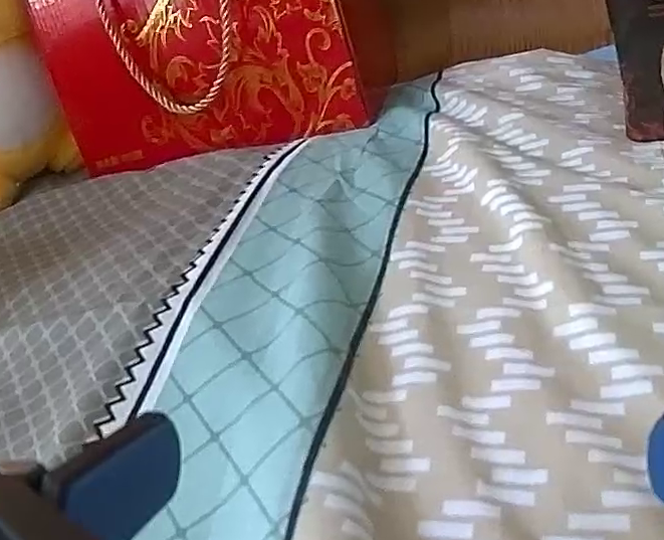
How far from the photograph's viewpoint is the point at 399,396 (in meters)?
0.233

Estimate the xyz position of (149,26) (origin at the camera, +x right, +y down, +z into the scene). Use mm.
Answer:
(-115, -147, 434)

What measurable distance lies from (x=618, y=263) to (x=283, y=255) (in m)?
0.138

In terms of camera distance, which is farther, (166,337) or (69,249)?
(69,249)

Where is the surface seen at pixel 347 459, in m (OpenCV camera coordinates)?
(0.004, 0.053, 0.206)

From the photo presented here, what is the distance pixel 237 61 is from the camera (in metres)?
0.436

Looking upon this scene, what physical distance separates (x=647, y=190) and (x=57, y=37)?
14.66 inches

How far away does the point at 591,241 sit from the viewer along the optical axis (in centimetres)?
26.6

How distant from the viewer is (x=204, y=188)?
0.407 m

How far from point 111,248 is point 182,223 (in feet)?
0.133

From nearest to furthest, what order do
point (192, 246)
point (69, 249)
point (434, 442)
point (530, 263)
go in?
point (434, 442) → point (530, 263) → point (192, 246) → point (69, 249)

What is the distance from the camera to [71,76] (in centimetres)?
46.7

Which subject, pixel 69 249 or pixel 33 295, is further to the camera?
pixel 69 249

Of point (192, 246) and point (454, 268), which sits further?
point (192, 246)

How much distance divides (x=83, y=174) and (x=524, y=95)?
1.014 ft

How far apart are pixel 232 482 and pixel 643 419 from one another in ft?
0.396

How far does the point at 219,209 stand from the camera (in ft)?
1.238

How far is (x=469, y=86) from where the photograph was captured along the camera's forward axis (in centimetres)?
42.4

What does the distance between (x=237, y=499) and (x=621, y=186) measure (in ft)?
0.637

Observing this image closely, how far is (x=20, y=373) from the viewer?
1.021 ft

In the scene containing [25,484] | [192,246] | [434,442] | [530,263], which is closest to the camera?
[25,484]

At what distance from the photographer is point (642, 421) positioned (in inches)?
7.56

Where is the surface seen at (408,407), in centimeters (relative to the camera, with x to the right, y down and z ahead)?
(2.3, 4.2, 22.6)
